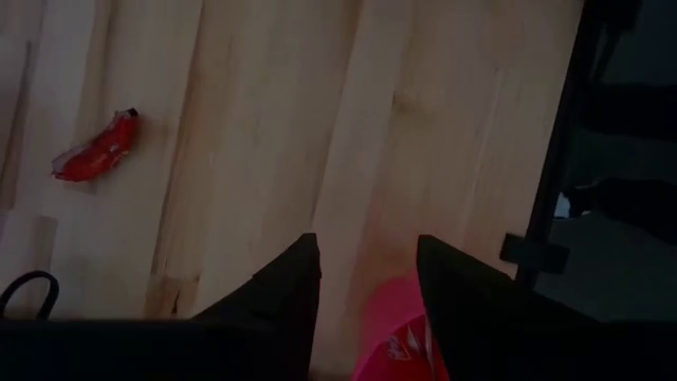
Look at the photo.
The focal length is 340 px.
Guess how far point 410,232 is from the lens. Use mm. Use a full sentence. The distance between the lens and point 410,232 is 318 mm.
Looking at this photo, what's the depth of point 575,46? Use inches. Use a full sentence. The camera sees point 575,46 at a depth of 12.1 in.
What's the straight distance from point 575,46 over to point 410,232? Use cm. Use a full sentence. The actual distance between point 575,46 and point 410,232 is close to 22.6 cm.
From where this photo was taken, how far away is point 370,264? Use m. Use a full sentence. The camera sees point 370,264 at a depth of 0.319 m.
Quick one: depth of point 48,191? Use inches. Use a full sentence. Point 48,191 appears at a camera distance of 12.2 in.
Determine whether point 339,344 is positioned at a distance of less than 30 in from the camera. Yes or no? Yes.
